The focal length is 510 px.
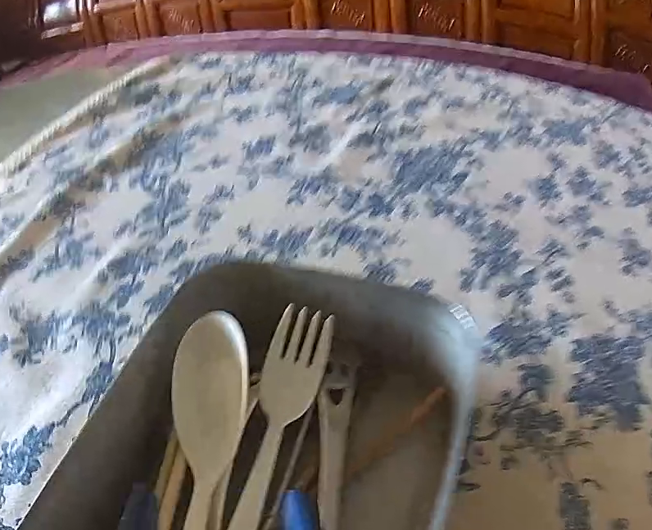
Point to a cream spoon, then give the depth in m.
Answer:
[210, 382], 0.183 m

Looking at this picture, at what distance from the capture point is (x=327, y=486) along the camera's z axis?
0.178 meters

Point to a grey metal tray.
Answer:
(460, 391)

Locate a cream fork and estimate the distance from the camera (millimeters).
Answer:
(299, 350), 213 millimeters

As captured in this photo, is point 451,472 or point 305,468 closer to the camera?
point 451,472

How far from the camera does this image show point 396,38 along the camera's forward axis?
1.123 meters

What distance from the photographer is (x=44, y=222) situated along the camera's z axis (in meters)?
0.363

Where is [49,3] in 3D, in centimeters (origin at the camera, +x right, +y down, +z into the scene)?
(-87.3, -97.9, 141.0)

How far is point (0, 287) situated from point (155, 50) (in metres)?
1.125

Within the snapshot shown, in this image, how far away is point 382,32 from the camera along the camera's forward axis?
1.187 metres

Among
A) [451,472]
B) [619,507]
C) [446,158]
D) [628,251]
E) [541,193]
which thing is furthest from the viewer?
[446,158]

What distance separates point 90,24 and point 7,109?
3.154ft

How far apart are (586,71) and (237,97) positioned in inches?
34.77

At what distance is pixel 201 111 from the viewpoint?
50.6 centimetres

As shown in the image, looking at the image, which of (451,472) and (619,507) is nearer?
(451,472)

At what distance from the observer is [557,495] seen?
0.183 metres

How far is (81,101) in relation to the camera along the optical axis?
60.2 centimetres

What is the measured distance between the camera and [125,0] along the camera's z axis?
1339 millimetres

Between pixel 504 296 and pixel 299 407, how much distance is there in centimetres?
14.3

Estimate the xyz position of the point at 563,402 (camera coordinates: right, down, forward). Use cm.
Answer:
(11.8, 5.9, 22.0)
